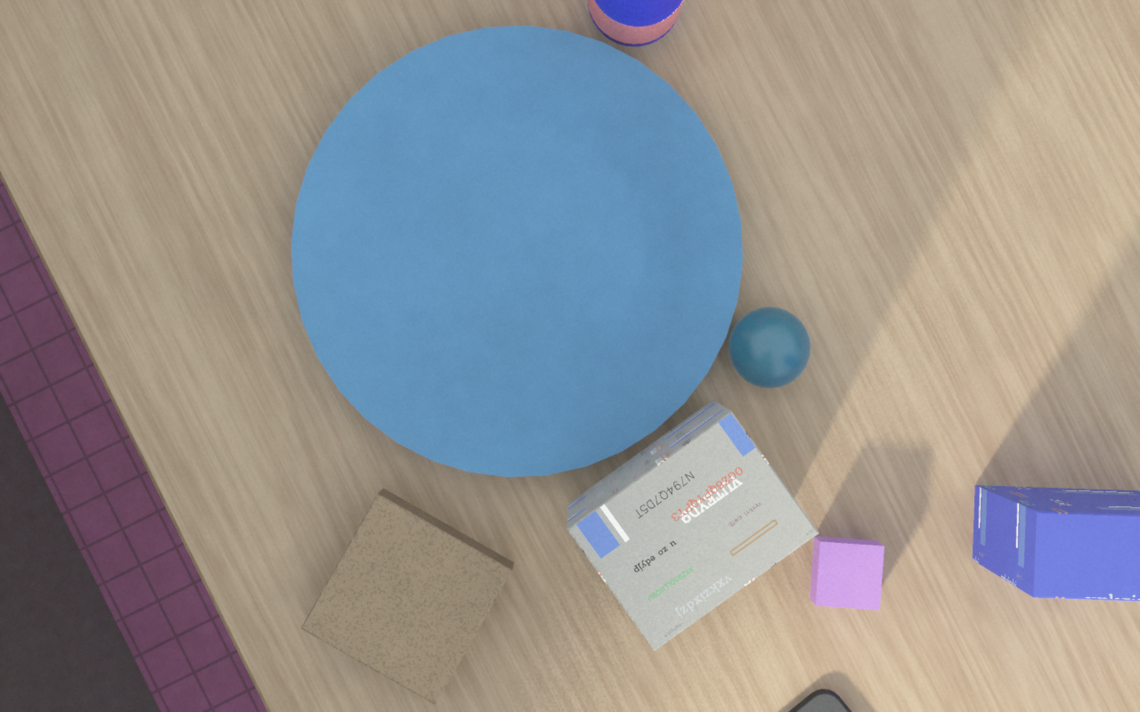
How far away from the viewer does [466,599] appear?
1304mm

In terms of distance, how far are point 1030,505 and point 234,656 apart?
102.4 centimetres

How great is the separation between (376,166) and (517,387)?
138 mm

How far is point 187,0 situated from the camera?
4.400ft

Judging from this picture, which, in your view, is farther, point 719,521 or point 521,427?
point 521,427

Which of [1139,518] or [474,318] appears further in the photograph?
[474,318]

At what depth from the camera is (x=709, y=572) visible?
1.183 metres

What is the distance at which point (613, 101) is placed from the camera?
132.7cm

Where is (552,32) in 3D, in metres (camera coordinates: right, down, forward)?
(-0.009, -0.168, 1.316)

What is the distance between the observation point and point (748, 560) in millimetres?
1183

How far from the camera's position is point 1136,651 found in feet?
4.413

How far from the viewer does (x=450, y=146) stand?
4.389 ft

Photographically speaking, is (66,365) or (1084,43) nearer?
(1084,43)

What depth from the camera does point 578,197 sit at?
133.8 cm

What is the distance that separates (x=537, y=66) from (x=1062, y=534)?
0.374 m

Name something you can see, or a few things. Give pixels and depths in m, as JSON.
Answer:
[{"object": "block", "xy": [846, 572], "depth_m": 1.311}, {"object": "box", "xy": [688, 523], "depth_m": 1.183}]

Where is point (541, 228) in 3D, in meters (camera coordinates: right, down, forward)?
(-0.015, -0.067, 1.338)
